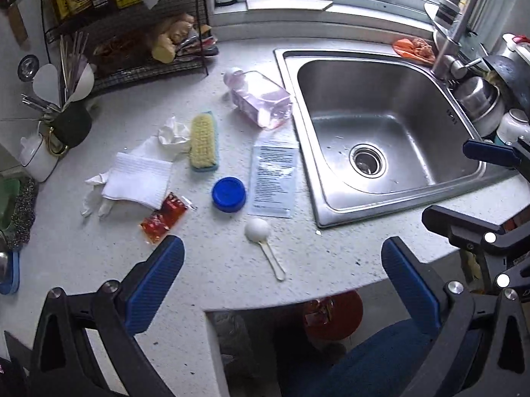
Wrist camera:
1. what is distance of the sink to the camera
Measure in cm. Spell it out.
Sixty-one centimetres
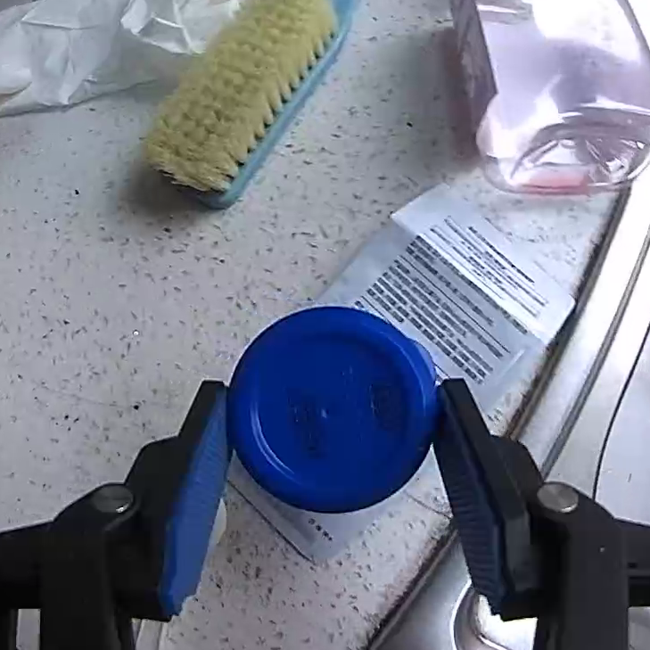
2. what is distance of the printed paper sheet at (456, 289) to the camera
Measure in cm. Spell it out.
Sixteen centimetres
